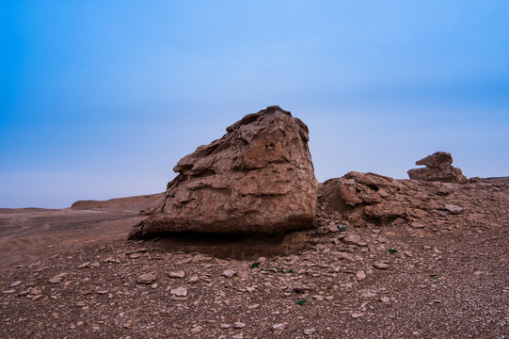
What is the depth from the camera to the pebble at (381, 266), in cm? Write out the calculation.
Edge pixels: (372, 265), (389, 266)
True size across the line of sight ≈ 29.0 cm
Size in pixels = √((389 - 372)² + (266 - 265)²) = 17 px
Focal length ≈ 350 px
Distance = focal length × true size / size in pixels = 350 × 29.0 / 17 = 597.1 cm
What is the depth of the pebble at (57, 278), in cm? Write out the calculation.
Edge pixels: (50, 283), (66, 273)
True size across the line of sight ≈ 34.4 cm
Size in pixels = √((66 - 50)² + (283 - 273)²) = 19 px
Distance = focal length × true size / size in pixels = 350 × 34.4 / 19 = 633.7 cm
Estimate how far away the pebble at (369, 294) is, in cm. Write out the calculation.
Edge pixels: (360, 294), (376, 294)
True size across the line of sight ≈ 24.1 cm
Size in pixels = 376 - 360 = 16 px
Distance = focal length × true size / size in pixels = 350 × 24.1 / 16 = 527.2 cm
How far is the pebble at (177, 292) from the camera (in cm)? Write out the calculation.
Edge pixels: (169, 291), (187, 291)
True size across the line of sight ≈ 28.8 cm
Size in pixels = 187 - 169 = 18 px
Distance = focal length × true size / size in pixels = 350 × 28.8 / 18 = 560.0 cm
